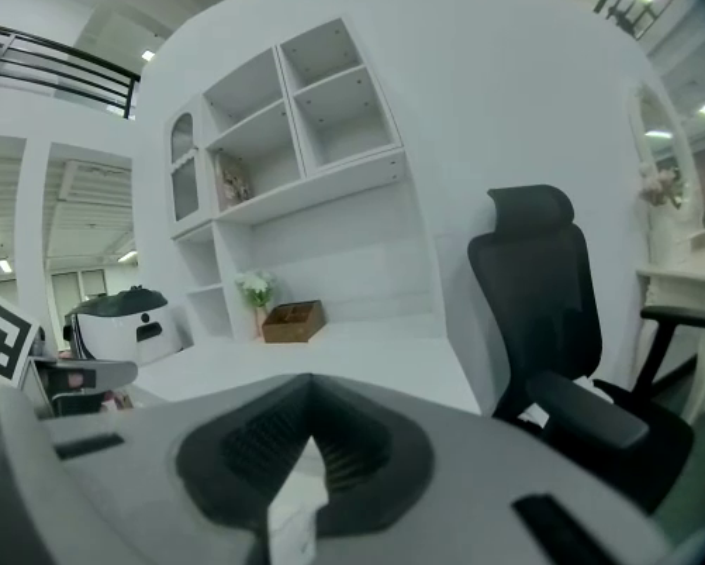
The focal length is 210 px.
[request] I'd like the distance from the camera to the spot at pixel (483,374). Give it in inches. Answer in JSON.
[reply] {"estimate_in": 30.6}
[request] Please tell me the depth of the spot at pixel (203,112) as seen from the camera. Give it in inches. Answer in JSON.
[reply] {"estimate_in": 23.6}
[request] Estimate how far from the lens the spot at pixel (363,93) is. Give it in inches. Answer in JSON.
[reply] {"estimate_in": 23.1}
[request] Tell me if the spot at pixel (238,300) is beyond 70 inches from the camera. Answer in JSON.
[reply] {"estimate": false}
